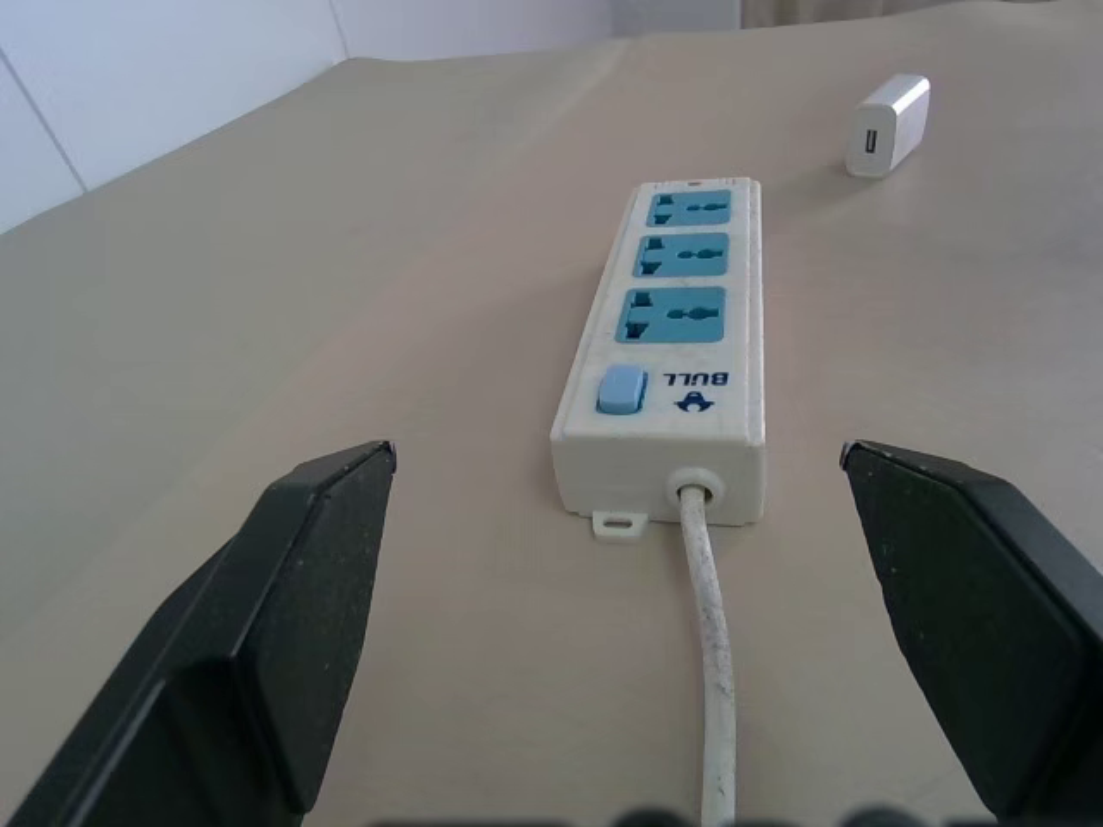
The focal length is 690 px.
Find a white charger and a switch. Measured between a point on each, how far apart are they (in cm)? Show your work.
White charger: at (890, 119), depth: about 32.3 cm
Switch: at (623, 388), depth: about 18.1 cm
Difference in the image plane: about 19.7 cm
Depth difference = 32.3 - 18.1 = 14.2 cm
Total distance = sqrt(difference in the image plane^2 + depth difference^2) = sqrt(19.7^2 + 14.2^2) = 24.3 cm
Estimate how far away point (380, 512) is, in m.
0.096
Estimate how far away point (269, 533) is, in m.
0.069
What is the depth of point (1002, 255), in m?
0.279
